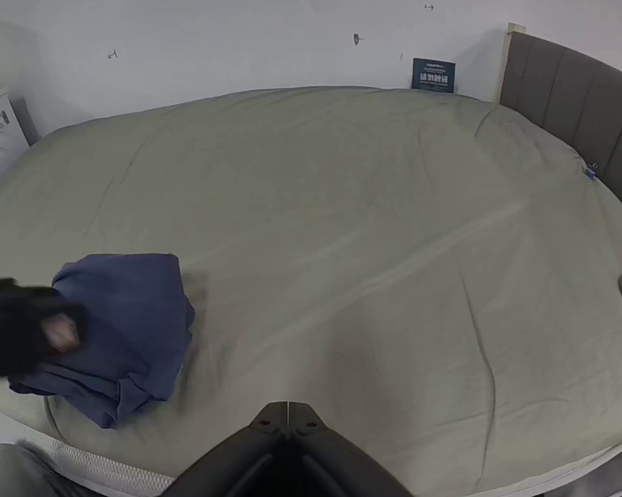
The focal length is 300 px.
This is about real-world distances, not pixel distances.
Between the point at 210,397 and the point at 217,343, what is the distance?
2.38 inches

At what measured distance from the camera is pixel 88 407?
0.209 m

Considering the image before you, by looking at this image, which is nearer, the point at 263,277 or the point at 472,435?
the point at 472,435

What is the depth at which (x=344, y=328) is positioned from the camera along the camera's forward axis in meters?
0.315

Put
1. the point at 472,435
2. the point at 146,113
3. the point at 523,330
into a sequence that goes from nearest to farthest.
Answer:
the point at 472,435 → the point at 523,330 → the point at 146,113

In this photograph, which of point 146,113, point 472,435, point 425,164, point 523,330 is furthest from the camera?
point 146,113

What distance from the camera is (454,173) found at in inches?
20.84

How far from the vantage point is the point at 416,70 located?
3.360ft

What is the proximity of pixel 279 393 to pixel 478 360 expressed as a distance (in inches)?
8.31

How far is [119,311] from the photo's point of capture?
9.59 inches

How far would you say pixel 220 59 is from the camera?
1.000 m

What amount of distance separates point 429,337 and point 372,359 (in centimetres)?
6.9

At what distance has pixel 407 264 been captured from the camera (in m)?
0.376

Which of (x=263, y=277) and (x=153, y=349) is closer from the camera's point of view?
(x=153, y=349)

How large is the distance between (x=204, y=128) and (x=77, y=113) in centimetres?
94.5

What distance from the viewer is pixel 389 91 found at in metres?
0.973

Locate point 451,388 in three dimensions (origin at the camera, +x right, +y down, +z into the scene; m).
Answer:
(0.142, 0.136, 0.261)

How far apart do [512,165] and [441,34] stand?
2.390 feet

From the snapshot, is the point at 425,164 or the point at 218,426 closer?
the point at 218,426

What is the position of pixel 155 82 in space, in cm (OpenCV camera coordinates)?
(-62.7, -70.4, 103.7)

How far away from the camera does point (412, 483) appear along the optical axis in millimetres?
202

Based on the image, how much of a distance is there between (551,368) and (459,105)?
886mm

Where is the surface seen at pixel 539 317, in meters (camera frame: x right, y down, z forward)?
(0.292, 0.080, 0.310)
